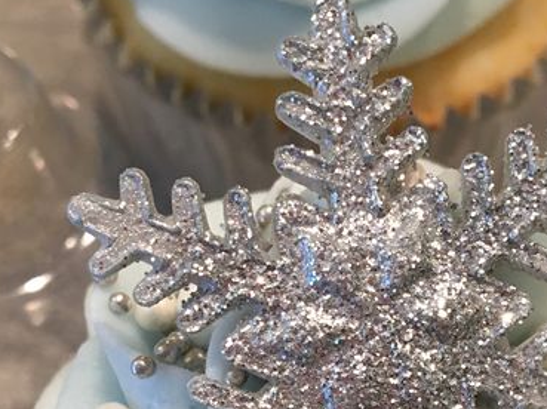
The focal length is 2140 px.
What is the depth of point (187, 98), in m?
0.266
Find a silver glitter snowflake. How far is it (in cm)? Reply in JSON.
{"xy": [377, 317], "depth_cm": 18.8}
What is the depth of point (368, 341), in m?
0.188
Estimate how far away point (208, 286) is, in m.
0.191
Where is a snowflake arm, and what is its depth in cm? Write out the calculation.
Location: (178, 248)
Edges: (70, 203), (273, 286)
Apparent span = √((273 - 70)² + (286 - 203)²) = 219 px
Actual span ≈ 2.0 cm
Distance = focal length × actual span / apparent span = 2140 × 2.0 / 219 = 19.5 cm
